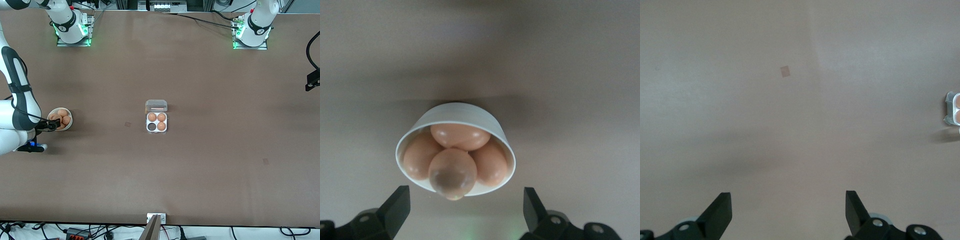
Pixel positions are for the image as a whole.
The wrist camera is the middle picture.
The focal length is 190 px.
How far away from the fingertips is the top egg at (452, 172)?
2.1 centimeters
